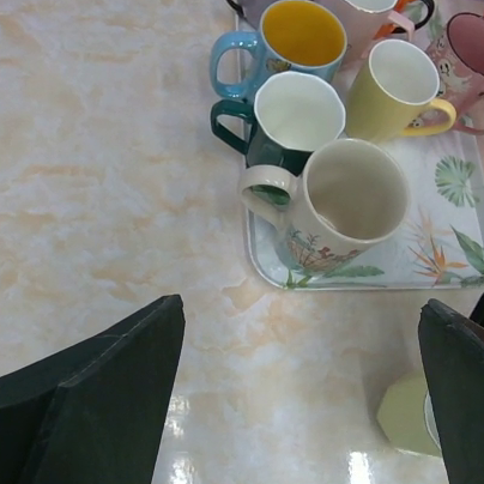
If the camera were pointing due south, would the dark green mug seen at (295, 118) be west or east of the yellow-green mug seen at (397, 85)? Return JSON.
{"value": "east"}
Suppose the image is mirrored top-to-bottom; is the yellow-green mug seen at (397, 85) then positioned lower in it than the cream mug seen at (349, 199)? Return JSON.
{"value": "yes"}
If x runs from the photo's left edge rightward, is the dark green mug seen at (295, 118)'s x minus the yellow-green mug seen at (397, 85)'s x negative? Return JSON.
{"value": "yes"}
